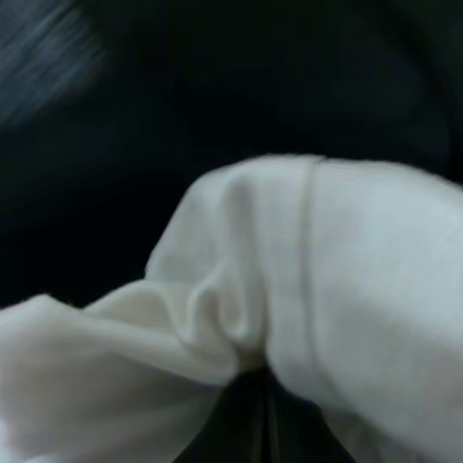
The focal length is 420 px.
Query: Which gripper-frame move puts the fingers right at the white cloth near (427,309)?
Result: right by 3.6 centimeters, up by 1.7 centimeters, forward by 0.5 centimeters
